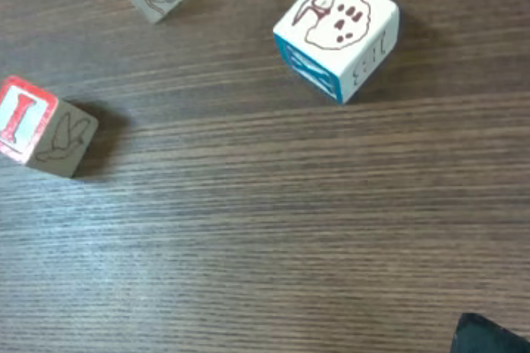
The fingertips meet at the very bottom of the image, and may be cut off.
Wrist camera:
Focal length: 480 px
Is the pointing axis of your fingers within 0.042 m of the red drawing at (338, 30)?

no

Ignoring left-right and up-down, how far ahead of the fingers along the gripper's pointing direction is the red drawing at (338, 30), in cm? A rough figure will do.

~9 cm

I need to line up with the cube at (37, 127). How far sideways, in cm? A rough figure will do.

left by 7 cm

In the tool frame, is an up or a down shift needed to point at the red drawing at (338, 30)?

up

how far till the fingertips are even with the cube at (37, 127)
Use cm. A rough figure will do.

~10 cm

